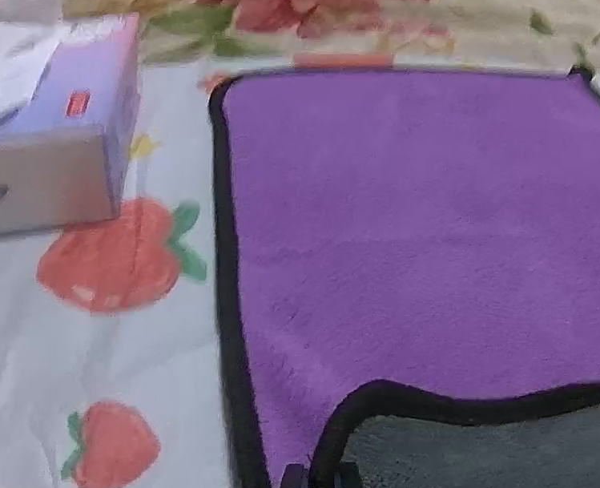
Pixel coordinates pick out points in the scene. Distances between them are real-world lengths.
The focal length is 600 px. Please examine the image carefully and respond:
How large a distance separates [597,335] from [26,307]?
24.9cm

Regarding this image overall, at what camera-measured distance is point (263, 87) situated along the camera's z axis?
38.8 centimetres

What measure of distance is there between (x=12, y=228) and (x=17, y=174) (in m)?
0.032

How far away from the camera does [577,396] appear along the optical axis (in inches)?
7.88

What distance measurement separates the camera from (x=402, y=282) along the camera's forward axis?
252mm

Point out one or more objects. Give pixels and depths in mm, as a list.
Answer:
- purple towel [448, 203]: 297 mm
- tissue box [40, 138]: 249 mm

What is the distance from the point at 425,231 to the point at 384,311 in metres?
0.058

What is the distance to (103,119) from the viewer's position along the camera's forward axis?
258 millimetres

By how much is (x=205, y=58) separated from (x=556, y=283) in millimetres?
350

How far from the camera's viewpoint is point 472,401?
0.197 m

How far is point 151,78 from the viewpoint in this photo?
414mm

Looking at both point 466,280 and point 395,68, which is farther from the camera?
point 395,68

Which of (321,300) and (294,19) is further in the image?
(294,19)

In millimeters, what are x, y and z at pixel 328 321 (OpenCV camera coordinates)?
(11, 31, 234)

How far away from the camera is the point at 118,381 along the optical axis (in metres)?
0.213

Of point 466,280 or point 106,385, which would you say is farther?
point 466,280

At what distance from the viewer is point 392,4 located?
586 millimetres

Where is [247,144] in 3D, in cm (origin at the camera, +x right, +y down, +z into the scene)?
(-3.0, -5.6, 33.3)
